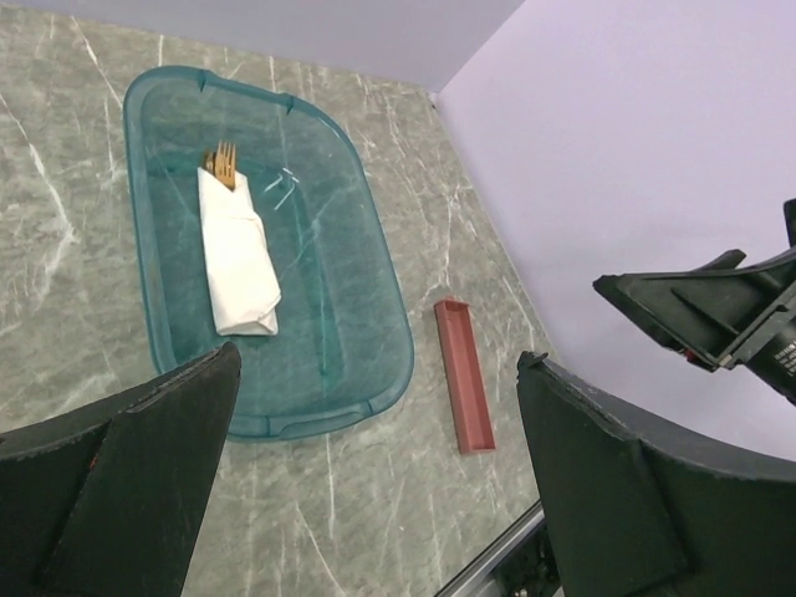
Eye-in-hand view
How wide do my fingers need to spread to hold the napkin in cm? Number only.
6.3
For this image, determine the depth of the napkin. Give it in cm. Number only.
47.9
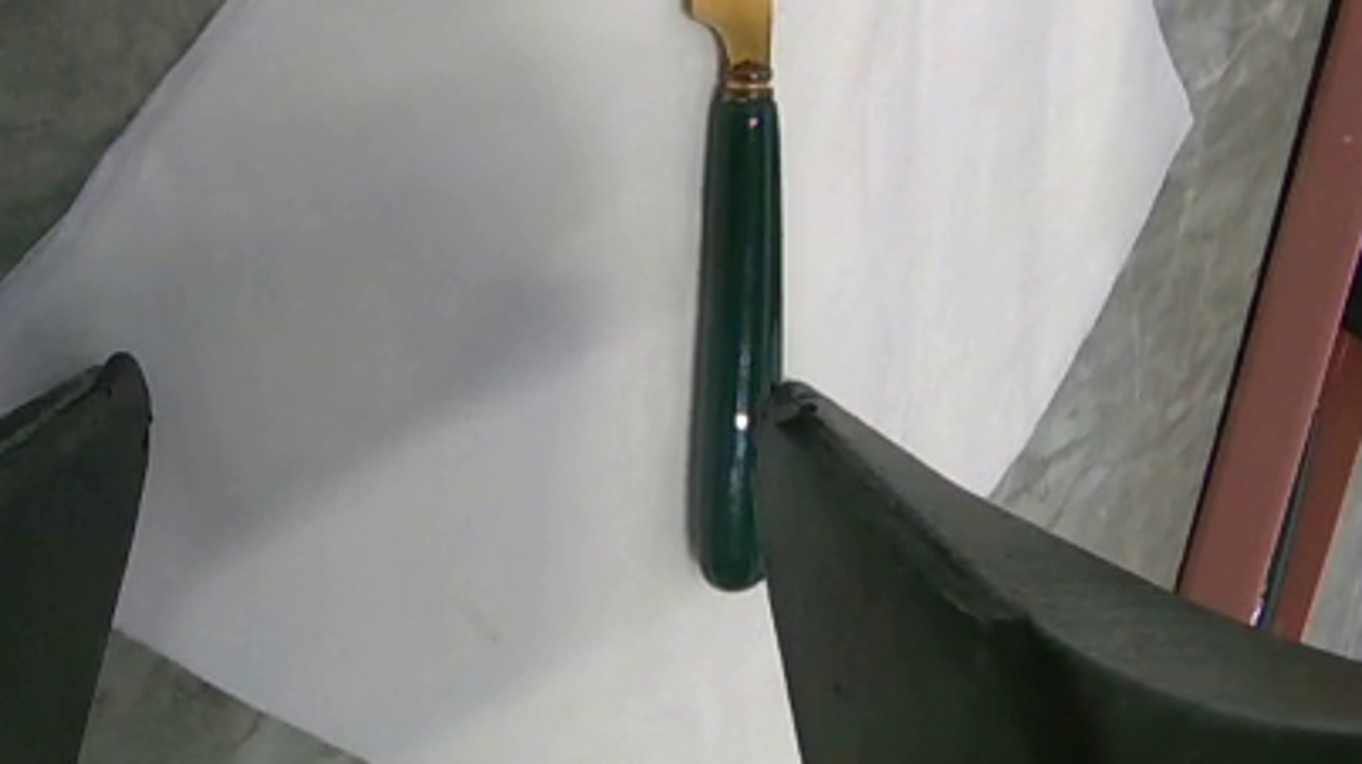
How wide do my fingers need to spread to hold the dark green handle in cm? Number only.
1.3
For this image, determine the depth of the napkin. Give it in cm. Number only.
17.0
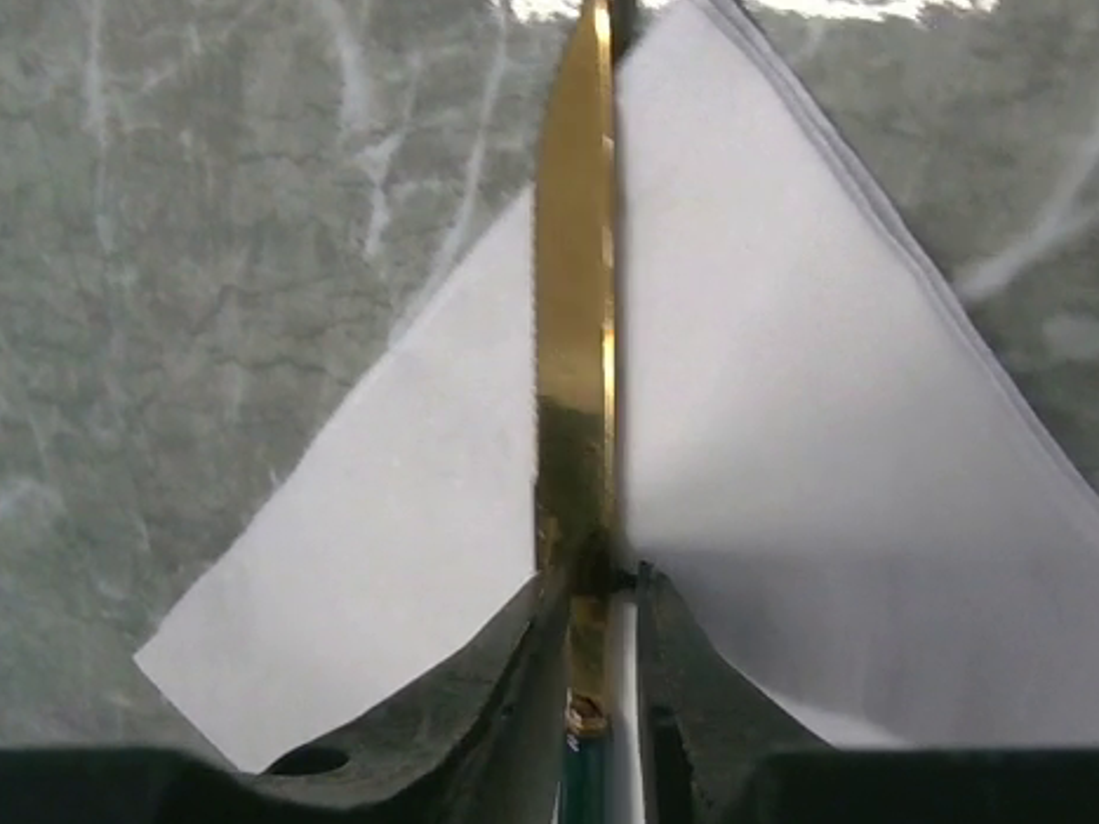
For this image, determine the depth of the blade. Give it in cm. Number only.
12.4
